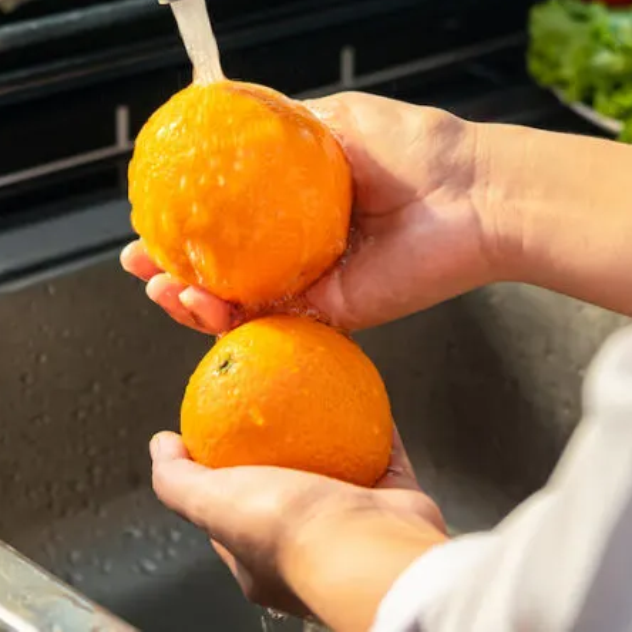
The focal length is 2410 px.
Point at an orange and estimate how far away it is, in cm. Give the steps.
Location: (238, 191)
Endpoints: (151, 118), (329, 266)
Size in pixels = sqrt((329 - 151)**2 + (266 - 118)**2) = 231 px
True size ~ 8.7 cm
Distance = focal length * true size / size in pixels = 2410 * 8.7 / 231 = 90.8 cm
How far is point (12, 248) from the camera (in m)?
1.153
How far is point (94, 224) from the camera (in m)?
1.181
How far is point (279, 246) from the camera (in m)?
0.903
